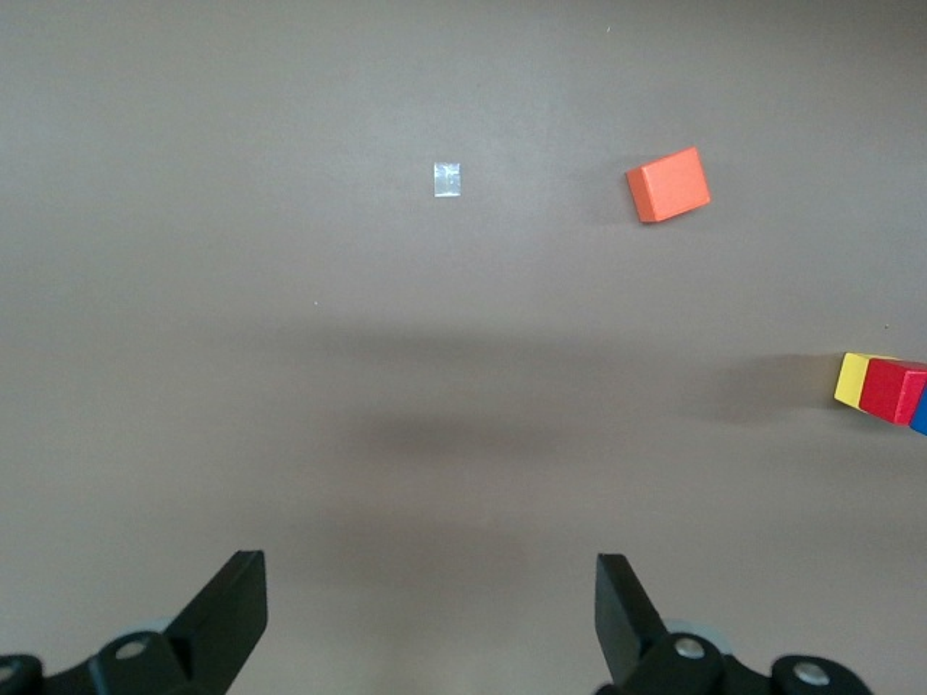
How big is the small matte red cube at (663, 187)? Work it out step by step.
Real span ~ 6.2 cm
Opposite edges: (633, 198), (704, 174)
Span in pixels = sqrt((704 - 633)**2 + (198 - 174)**2) = 75 px
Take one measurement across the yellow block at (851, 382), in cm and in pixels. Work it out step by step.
Real span ~ 5.5 cm
Opposite edges: (840, 400), (871, 354)
Span in pixels = sqrt((871 - 840)**2 + (400 - 354)**2) = 55 px
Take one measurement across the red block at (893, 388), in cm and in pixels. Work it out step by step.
Real span ~ 5.1 cm
Opposite edges: (886, 418), (900, 361)
Span in pixels = sqrt((900 - 886)**2 + (418 - 361)**2) = 59 px
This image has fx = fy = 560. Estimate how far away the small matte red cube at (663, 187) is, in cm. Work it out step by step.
Depth = focal length * real span / span in pixels = 560 * 6.2 / 75 = 46.3 cm
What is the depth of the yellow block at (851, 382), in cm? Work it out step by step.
Depth = focal length * real span / span in pixels = 560 * 5.5 / 55 = 56.0 cm
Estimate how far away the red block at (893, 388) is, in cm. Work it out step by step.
Depth = focal length * real span / span in pixels = 560 * 5.1 / 59 = 48.4 cm
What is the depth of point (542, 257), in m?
0.53
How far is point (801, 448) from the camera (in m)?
0.57
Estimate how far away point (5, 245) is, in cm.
53.1
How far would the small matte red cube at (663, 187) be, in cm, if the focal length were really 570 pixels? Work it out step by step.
Depth = focal length * real span / span in pixels = 570 * 6.2 / 75 = 47.1 cm
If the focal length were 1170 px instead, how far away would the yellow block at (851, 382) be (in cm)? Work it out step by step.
Depth = focal length * real span / span in pixels = 1170 * 5.5 / 55 = 117.0 cm
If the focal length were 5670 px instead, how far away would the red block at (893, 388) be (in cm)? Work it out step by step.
Depth = focal length * real span / span in pixels = 5670 * 5.1 / 59 = 490.1 cm
